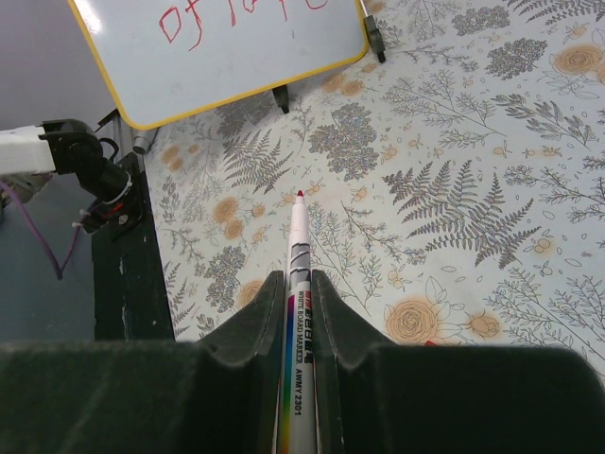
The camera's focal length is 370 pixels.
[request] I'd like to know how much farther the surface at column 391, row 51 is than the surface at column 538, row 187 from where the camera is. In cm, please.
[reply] I'd say 18.4 centimetres.
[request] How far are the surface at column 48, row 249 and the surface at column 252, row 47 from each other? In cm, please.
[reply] Roughly 51.1 centimetres in a straight line.
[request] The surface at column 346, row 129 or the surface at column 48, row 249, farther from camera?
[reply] The surface at column 48, row 249 is farther.
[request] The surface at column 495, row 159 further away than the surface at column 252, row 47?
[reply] Nope
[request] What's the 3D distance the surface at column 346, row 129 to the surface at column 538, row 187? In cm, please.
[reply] Just about 23.0 centimetres.
